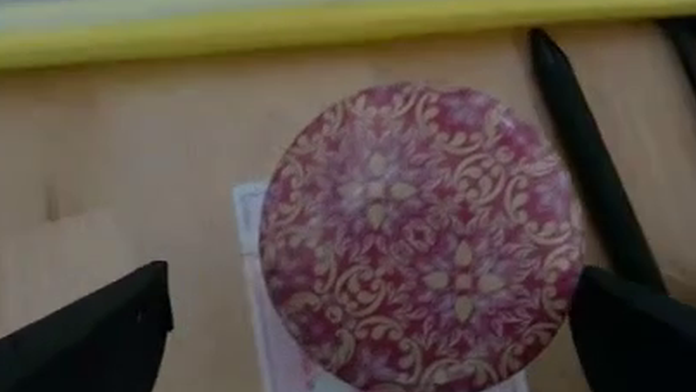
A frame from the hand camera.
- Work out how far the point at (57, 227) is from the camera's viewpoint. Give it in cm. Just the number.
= 15.7
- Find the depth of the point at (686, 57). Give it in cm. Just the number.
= 15.7
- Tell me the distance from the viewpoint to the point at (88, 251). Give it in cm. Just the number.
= 15.6
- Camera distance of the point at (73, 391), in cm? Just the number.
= 7.0
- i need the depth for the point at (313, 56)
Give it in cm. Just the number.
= 16.1
